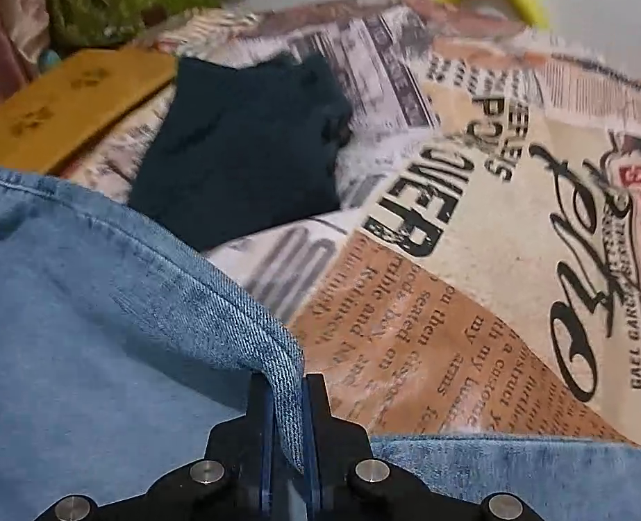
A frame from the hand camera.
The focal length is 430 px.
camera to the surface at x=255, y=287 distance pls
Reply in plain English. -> The surface at x=255, y=287 is at a depth of 22.3 cm.
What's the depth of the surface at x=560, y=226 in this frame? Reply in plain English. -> The surface at x=560, y=226 is at a depth of 28.7 cm.
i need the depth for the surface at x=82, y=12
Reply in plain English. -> Looking through the camera, the surface at x=82, y=12 is about 120.0 cm away.
